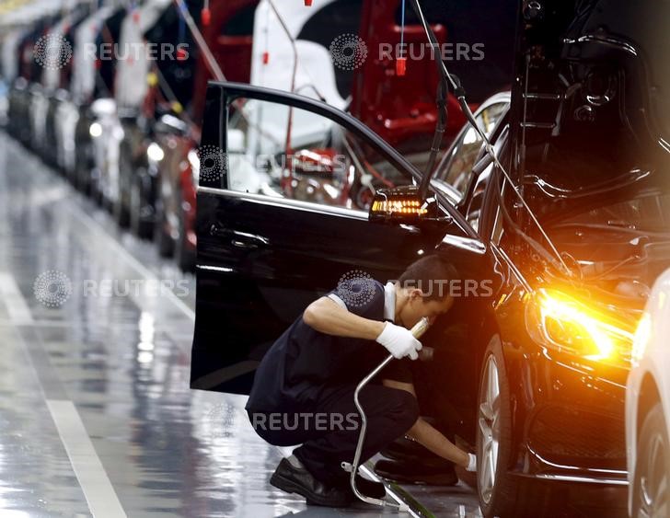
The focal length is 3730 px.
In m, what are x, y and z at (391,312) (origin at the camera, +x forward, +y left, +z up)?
(15.55, -0.24, -0.22)

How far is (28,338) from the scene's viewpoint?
2534 cm

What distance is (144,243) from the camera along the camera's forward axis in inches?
1588

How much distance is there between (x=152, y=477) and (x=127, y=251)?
22159 mm

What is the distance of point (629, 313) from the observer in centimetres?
1361

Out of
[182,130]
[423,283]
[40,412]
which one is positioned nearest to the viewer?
[423,283]

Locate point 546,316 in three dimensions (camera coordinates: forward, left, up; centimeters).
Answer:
(1370, -78, -21)

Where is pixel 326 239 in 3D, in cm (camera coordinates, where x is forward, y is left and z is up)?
(1675, 4, 9)

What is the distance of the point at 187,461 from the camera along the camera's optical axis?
17.2 metres

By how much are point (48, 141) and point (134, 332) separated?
125 ft

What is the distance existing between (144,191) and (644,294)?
81.2ft

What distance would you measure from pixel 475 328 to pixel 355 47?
12563 mm

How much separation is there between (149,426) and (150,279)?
14.5 m

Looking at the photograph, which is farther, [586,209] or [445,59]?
[445,59]

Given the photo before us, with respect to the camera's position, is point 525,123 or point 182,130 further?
point 182,130

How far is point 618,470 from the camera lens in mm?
13461

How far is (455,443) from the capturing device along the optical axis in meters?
16.8

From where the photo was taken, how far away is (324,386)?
51.0 ft

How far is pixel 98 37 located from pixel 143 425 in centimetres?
3194

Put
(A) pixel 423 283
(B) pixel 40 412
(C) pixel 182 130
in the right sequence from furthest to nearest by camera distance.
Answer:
(C) pixel 182 130
(B) pixel 40 412
(A) pixel 423 283

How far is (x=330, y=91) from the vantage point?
1217 inches

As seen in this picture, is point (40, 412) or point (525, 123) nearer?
point (525, 123)

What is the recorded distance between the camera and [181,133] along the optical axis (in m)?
34.5
